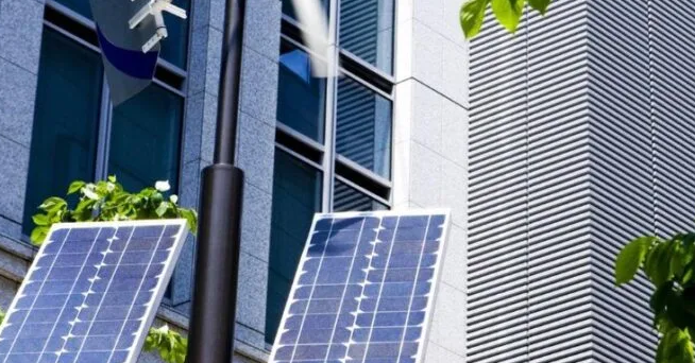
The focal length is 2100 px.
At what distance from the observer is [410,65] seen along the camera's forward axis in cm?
2868

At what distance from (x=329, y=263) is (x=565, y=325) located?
53.5ft

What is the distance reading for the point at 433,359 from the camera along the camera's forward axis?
27.0m

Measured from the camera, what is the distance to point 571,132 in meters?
28.2

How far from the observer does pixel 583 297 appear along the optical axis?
88.5 ft

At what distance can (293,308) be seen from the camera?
35.4ft

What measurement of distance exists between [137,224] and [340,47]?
1633cm

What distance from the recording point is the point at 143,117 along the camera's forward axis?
24.4 metres

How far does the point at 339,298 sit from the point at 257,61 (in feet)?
49.8

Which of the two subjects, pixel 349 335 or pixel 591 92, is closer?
pixel 349 335

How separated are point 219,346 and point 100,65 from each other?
1664 centimetres

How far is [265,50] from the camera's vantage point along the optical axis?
85.1ft

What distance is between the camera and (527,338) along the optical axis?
89.3 feet

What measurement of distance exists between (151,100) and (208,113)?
2.26 feet

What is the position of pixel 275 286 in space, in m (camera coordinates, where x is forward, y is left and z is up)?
(25.32, 0.86, -1.25)

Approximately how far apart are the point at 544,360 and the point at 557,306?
0.74m

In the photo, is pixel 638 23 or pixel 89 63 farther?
pixel 638 23

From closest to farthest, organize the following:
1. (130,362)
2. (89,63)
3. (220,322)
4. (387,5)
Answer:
(220,322) < (130,362) < (89,63) < (387,5)

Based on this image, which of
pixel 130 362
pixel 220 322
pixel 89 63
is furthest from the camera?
pixel 89 63

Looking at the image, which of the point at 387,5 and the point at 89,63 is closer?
the point at 89,63

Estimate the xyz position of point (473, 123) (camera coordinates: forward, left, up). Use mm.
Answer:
(29546, -1769, 813)

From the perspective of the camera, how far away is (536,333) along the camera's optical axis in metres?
27.3

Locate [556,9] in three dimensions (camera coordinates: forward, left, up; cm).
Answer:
(2934, -292, 242)
